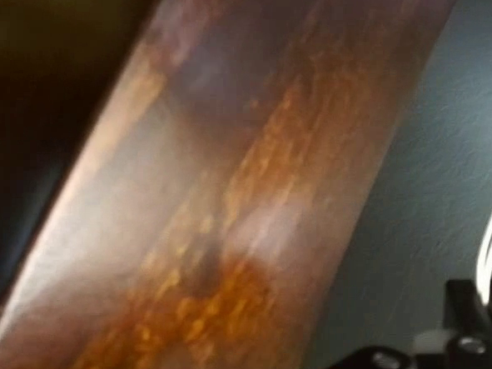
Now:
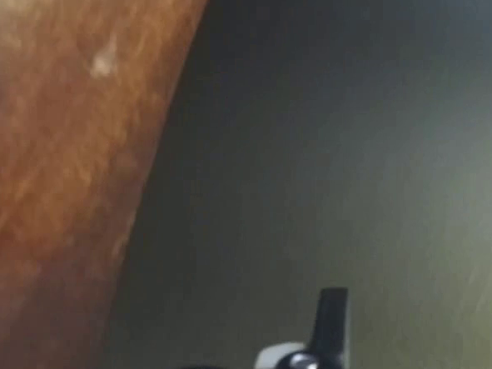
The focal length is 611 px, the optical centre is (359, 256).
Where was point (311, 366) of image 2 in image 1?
on the gripper
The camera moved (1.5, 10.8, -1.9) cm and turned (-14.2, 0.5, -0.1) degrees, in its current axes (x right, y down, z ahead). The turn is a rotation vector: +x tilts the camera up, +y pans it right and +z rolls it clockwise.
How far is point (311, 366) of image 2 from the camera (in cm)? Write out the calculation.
Same point in image 1: it moves with the camera, so can't triangulate
Depth by eye ≈ 11.9 cm
